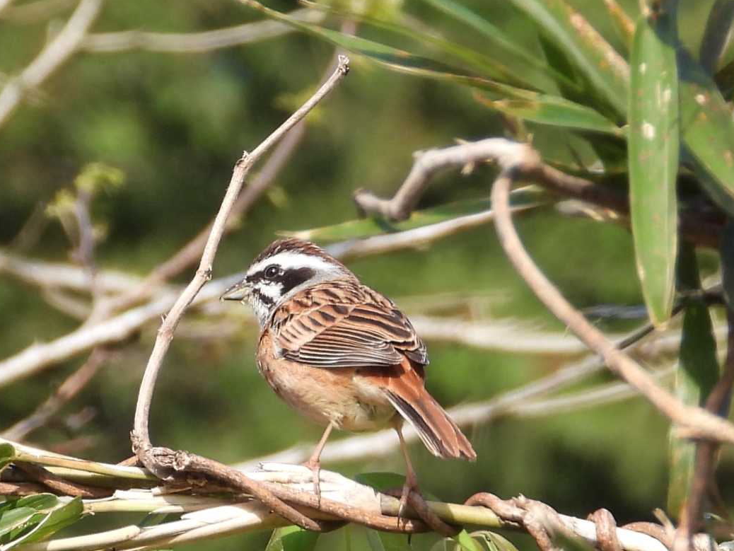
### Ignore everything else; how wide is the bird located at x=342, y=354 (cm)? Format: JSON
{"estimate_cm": 6.2}

